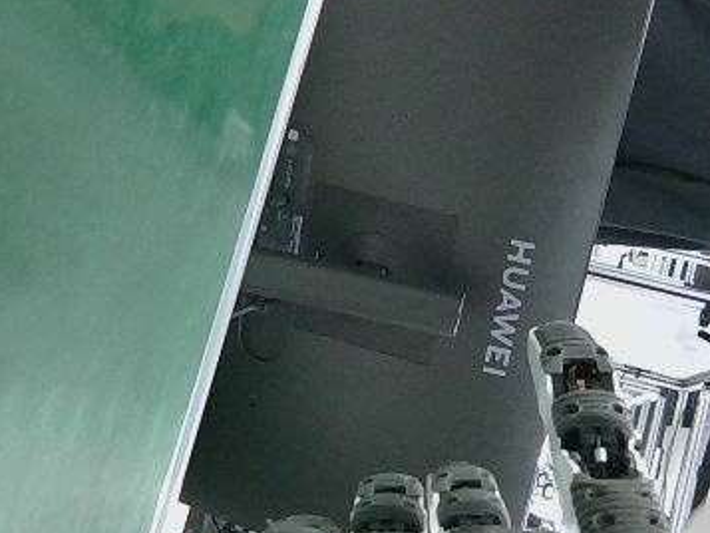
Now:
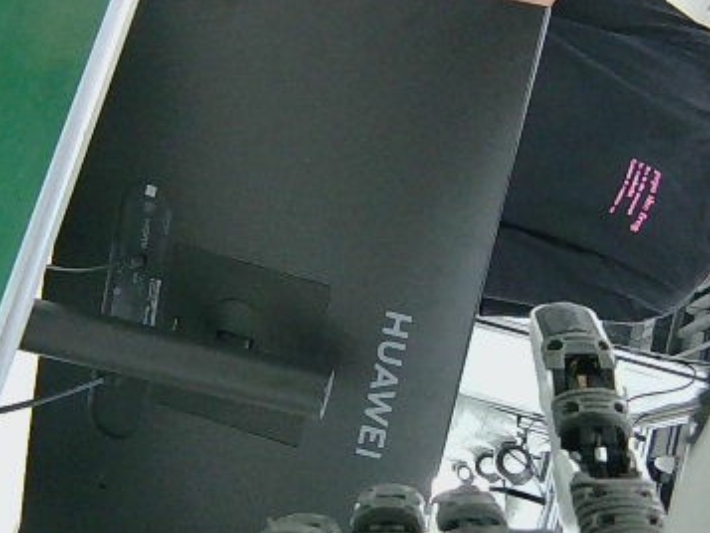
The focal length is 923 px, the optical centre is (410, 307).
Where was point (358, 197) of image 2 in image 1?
[483, 135]
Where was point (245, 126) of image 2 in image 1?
[377, 72]
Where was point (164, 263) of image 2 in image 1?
[305, 200]
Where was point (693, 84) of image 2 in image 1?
out of view
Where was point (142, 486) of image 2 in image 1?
[287, 404]
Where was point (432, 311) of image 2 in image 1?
[553, 239]
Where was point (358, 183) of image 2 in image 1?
[483, 122]
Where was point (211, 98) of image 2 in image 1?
[346, 47]
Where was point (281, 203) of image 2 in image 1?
[411, 143]
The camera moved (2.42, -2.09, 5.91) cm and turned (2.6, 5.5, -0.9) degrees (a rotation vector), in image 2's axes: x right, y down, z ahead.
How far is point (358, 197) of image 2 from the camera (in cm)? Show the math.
Match in image 1: (483, 135)
Lens distortion: small
With the camera's turn undone = (483, 135) rotated by (-2.6, -5.5, 0.9) degrees = (396, 179)
Shift in x = 396 - 358 = 38 px
Pixels from centre = 396 - 410 = -14 px
Depth = (focal length * move right - pixels from centre * move ahead) / shift = (923 * 2.42 - (-14) * 5.91) / 38 = (2233.66 - (-82.74)) / 38 = 2316.4 / 38 = 61.0 cm
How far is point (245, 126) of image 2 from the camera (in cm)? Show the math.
Match in image 1: (377, 72)
Lens distortion: small
With the camera's turn undone = (377, 72) rotated by (-2.6, -5.5, 0.9) degrees = (292, 113)
Shift in x = 292 - 245 = 47 px
Pixels from centre = 292 - 410 = -118 px
Depth = (focal length * move right - pixels from centre * move ahead) / shift = (923 * 2.42 - (-118) * 5.91) / 47 = (2233.66 - (-697.38)) / 47 = 2931.04 / 47 = 62.4 cm
